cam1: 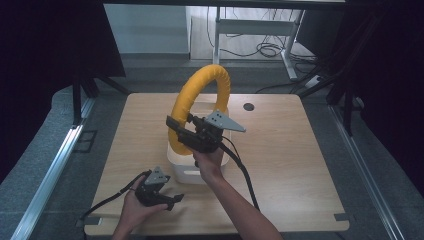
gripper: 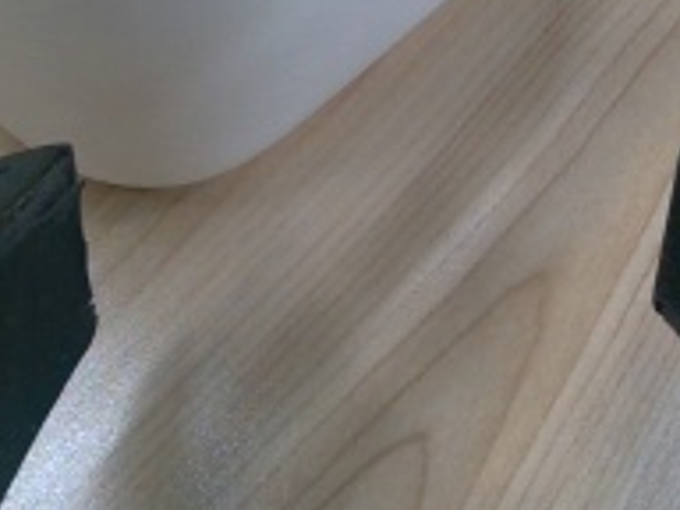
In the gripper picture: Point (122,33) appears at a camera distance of 10.4 cm.
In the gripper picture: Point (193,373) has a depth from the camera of 13.4 cm.
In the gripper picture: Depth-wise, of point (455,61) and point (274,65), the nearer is point (274,65).
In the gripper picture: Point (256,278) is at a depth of 14.3 cm.
